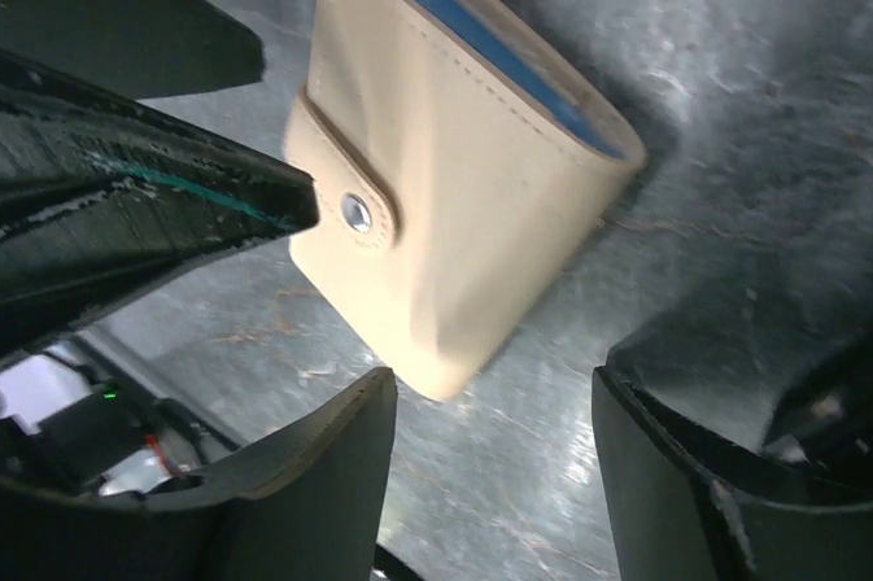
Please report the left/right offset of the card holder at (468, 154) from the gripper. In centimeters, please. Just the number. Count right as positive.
-0.5

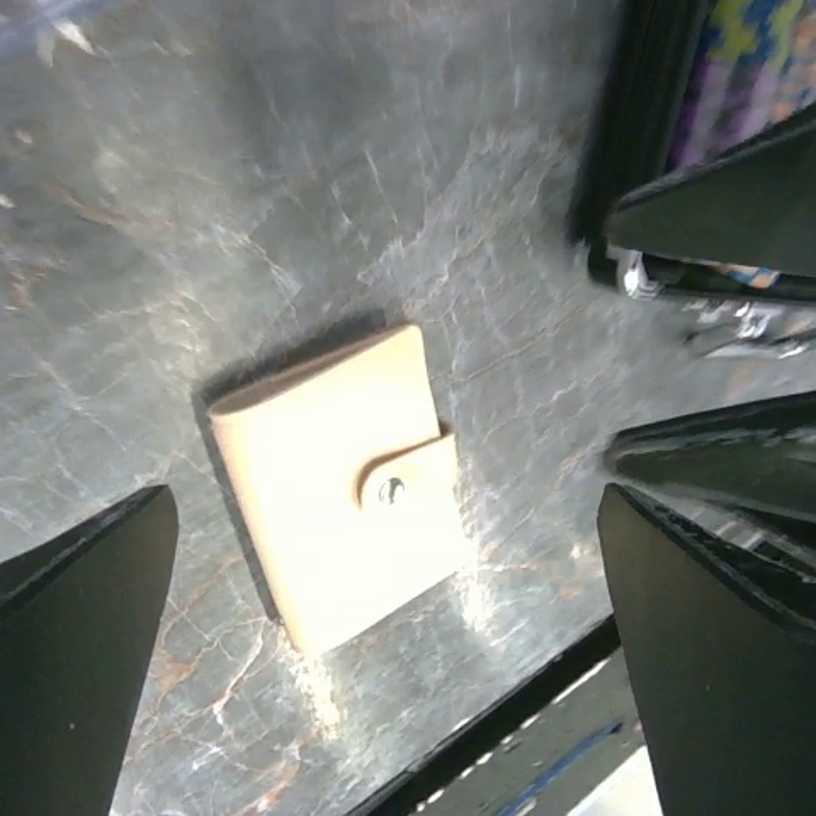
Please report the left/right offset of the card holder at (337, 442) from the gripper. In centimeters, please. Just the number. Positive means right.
-1.7

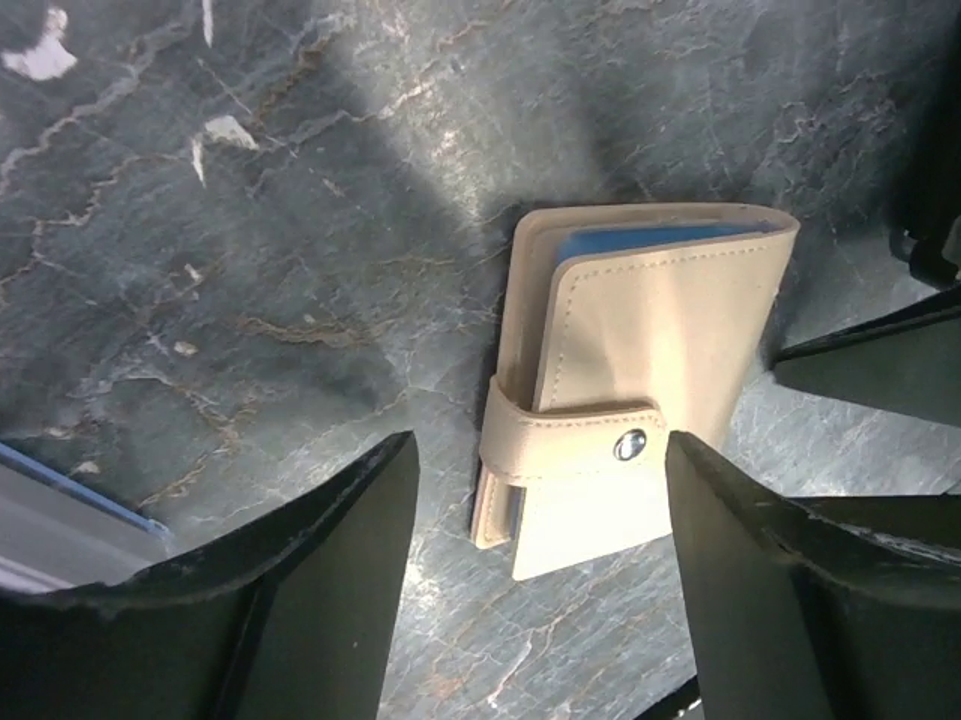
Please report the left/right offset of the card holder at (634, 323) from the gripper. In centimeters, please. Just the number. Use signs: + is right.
2.1

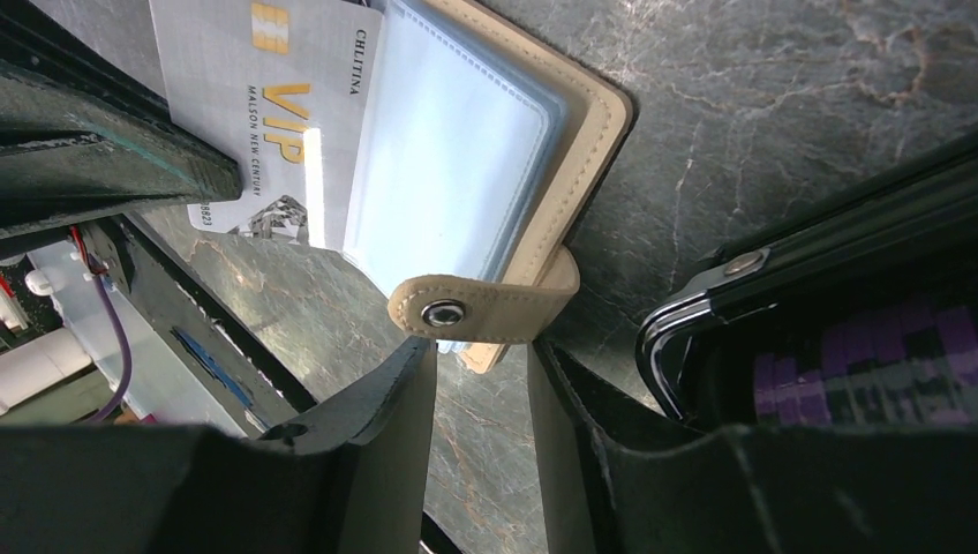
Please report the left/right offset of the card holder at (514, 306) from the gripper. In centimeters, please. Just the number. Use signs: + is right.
0.8

